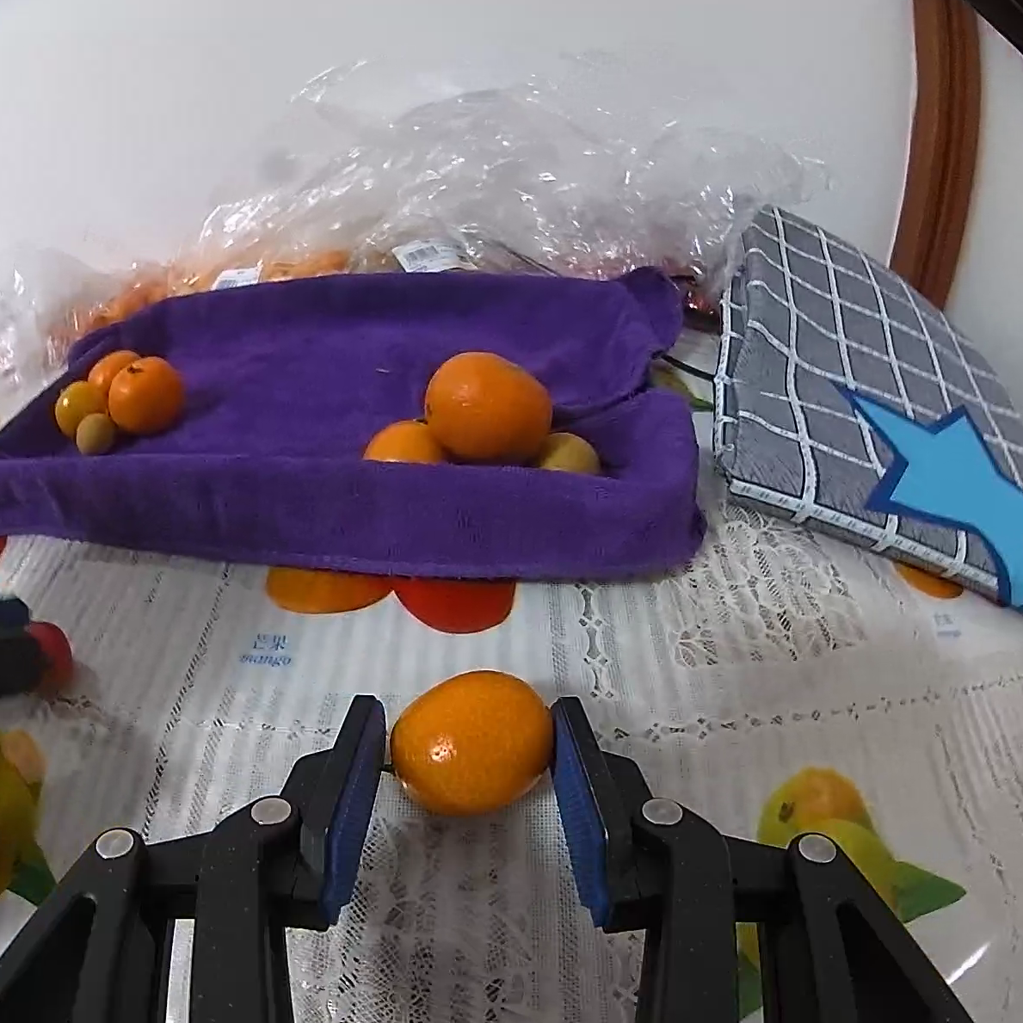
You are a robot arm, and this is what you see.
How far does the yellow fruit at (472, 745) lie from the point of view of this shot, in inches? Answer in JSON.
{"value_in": 4.0}
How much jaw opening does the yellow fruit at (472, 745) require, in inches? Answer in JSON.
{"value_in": 1.4}
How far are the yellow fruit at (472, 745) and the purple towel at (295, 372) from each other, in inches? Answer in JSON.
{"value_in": 9.4}
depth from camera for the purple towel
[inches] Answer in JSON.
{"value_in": 10.5}
